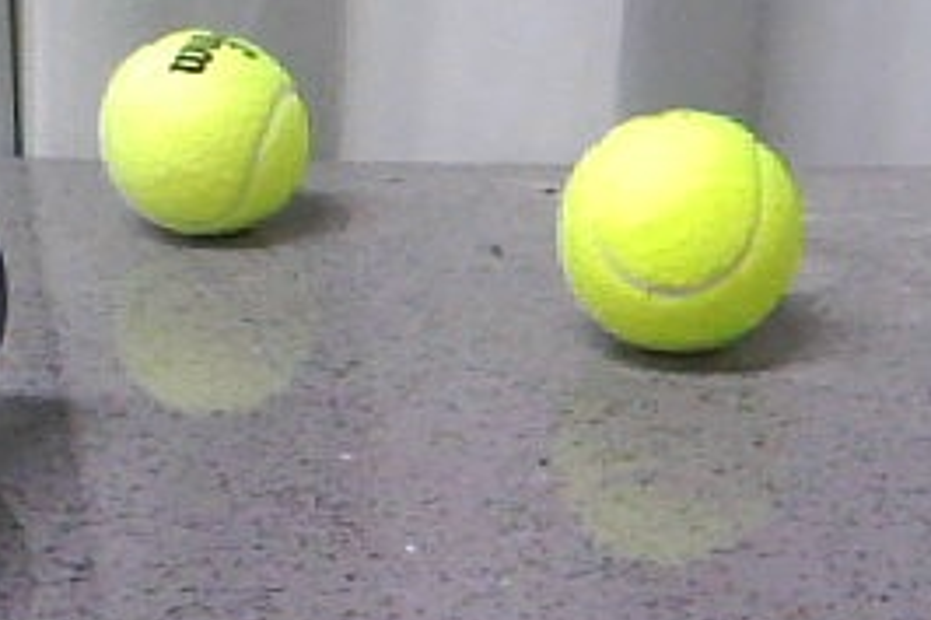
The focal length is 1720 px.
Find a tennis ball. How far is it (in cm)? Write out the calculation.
Position in the image: (204, 120)
Endpoints: (99, 131), (309, 131)
Apparent size = 309 − 99 = 210 px
Actual size ≈ 6.7 cm
Distance from the camera = focal length × actual size ÷ apparent size = 1720 × 6.7 ÷ 210 = 54.9 cm
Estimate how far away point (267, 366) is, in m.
0.464
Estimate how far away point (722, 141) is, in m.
0.456
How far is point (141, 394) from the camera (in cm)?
44.4
